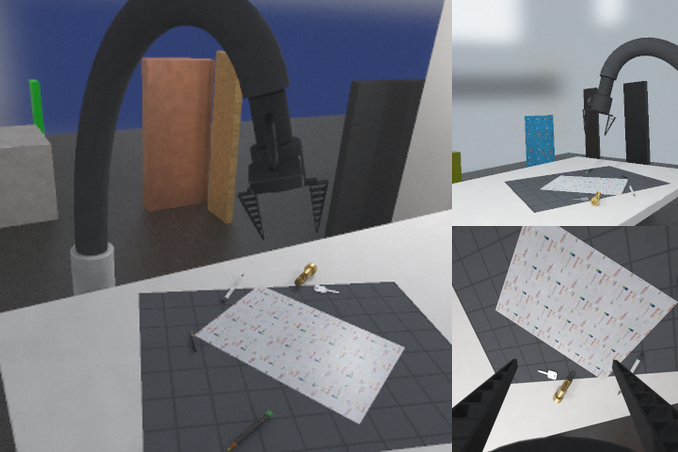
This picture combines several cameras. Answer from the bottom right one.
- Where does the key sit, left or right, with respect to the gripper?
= left
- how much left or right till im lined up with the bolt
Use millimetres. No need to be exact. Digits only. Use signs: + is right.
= -7
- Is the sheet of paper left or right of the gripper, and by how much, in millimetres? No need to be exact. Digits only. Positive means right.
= 26
